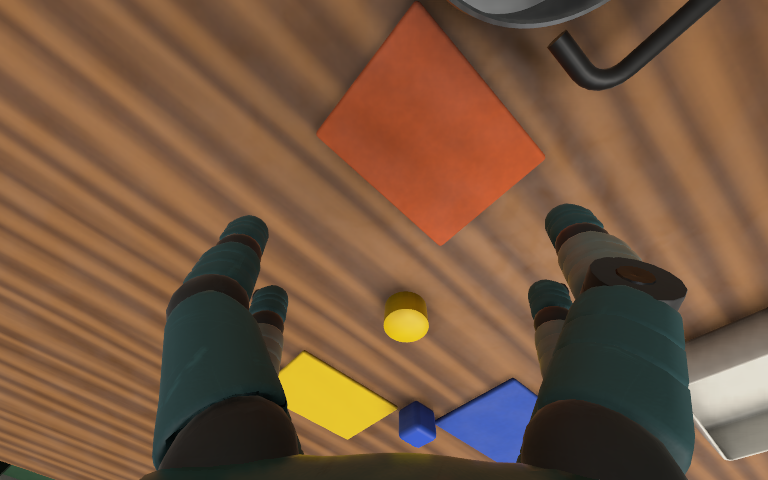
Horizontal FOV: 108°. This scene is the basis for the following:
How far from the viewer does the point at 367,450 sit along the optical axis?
393 mm

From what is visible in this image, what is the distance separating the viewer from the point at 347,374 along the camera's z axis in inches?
12.57

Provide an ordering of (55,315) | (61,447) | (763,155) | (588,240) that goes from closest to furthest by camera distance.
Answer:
1. (588,240)
2. (763,155)
3. (55,315)
4. (61,447)

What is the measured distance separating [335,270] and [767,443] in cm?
48.3

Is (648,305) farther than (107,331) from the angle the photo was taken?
No

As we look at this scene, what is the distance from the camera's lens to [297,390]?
329mm

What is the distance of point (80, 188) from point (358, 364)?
296mm

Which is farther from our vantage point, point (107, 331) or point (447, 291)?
point (107, 331)

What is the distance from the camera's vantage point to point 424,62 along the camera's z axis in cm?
17.1

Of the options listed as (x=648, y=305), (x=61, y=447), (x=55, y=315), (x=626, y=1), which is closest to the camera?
(x=648, y=305)

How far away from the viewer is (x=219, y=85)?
188mm

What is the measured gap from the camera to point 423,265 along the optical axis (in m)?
0.246

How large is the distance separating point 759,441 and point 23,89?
0.730 m

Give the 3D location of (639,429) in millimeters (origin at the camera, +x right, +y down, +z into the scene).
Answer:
(34, 25, 37)

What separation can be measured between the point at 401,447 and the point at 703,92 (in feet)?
1.534

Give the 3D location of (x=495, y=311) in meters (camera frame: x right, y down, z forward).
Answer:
(0.106, 0.068, 0.266)

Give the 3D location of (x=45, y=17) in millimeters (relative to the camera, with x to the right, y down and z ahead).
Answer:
(-212, -139, 175)

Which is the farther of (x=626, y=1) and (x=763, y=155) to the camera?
(x=763, y=155)

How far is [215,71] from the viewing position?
0.604ft

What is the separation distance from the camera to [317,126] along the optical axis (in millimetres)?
197

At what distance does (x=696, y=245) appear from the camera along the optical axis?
0.225 m

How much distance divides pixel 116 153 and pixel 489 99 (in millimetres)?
274
